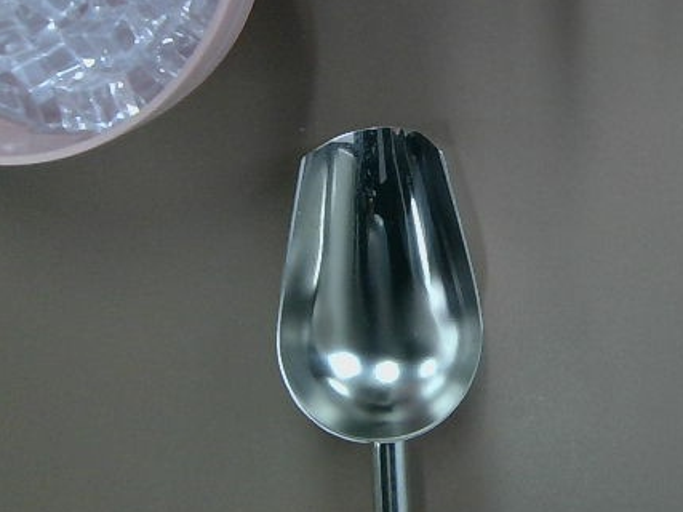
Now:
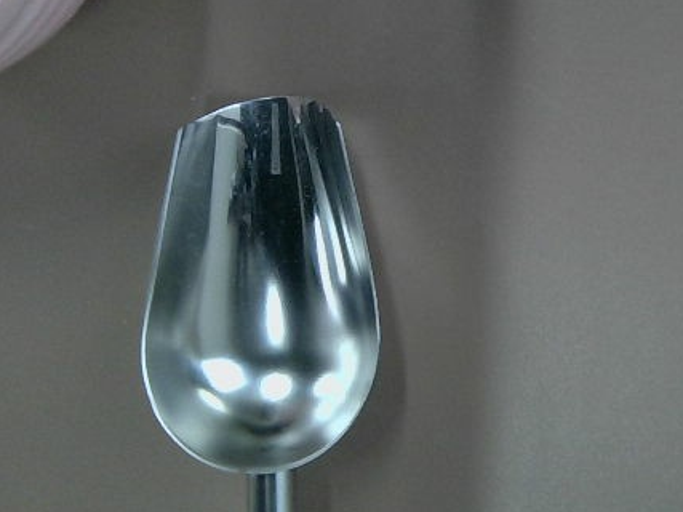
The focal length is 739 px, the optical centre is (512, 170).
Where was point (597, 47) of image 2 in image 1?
[648, 84]
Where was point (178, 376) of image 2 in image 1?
[306, 366]
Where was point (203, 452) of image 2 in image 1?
[333, 426]
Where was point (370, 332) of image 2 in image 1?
[471, 321]
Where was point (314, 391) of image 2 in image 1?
[420, 374]
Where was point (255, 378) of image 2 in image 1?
[369, 366]
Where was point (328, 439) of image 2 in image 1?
[437, 414]
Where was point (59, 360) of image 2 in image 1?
[182, 357]
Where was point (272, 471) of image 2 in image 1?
[392, 441]
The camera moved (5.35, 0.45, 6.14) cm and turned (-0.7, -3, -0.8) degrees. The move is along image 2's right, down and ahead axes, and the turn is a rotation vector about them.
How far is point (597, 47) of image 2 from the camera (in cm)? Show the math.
In image 1: (648, 84)
Lens distortion: small
Corrected for the turn = (648, 84) rotated by (0.7, 3, 0.8) degrees = (690, 76)
Parallax in x = 690 - 597 = 93 px
Pixels from centre = 690 - 512 = 178 px
Depth = (focal length * move right - pixels from centre * move ahead) / parallax = (739 * 5.35 - 178 * 6.14) / 93 = (3953.65 - 1092.92) / 93 = 2860.73 / 93 = 30.8 cm
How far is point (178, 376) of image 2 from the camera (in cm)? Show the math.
In image 1: (306, 366)
Lens distortion: small
Corrected for the turn = (306, 366) rotated by (0.7, 3, 0.8) degrees = (345, 351)
Parallax in x = 345 - 178 = 167 px
Pixels from centre = 345 - 512 = -167 px
Depth = (focal length * move right - pixels from centre * move ahead) / parallax = (739 * 5.35 - (-167) * 6.14) / 167 = (3953.65 - (-1025.38)) / 167 = 4979.03 / 167 = 29.8 cm
